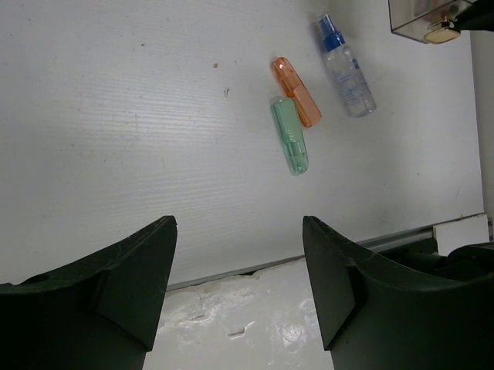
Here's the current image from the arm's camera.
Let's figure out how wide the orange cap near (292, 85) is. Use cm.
2.4 cm
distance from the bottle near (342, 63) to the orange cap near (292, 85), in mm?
81 mm
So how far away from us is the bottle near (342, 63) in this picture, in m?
0.367 m
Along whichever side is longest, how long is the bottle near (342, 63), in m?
0.128 m
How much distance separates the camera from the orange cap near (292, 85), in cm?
33.7 cm
